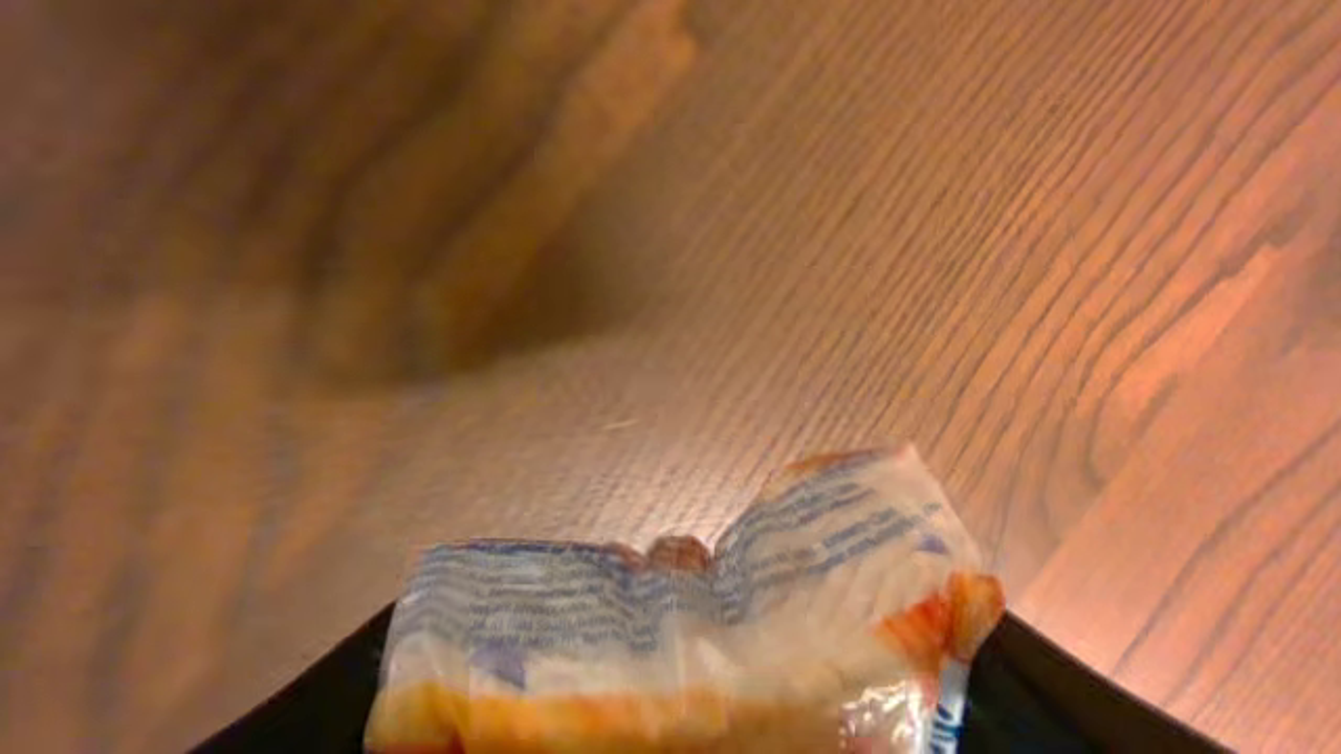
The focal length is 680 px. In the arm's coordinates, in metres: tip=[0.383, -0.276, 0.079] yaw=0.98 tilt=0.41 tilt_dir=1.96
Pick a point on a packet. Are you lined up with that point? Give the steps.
Packet: pixel (784, 641)
Going straight down, the gripper lands at: (589, 477)
Offset right in the image ~ 0.004 m
Offset up in the image ~ 0.014 m (as if seen from straight overhead; perspective puts the point's pixel below the landing spot)
Image right, in the arm's axes = (cos(yaw), sin(yaw)) = (cos(0.98), sin(0.98)) = (0.557, 0.830)
Image up, in the arm's axes = (-sin(yaw), cos(yaw)) = (-0.830, 0.557)
Move = offset right * image right + offset up * image up = 0.004 * (0.557, 0.830) + 0.014 * (-0.830, 0.557) = (-0.009, 0.011) m
Target = tip + move = (0.383, -0.276) + (-0.009, 0.011) = (0.374, -0.265) m
Distance to move = sqrt((-0.009)**2 + 0.011**2) = 0.014 m
Lined up (within 0.02 m)? 0.014 < 0.02, so yes
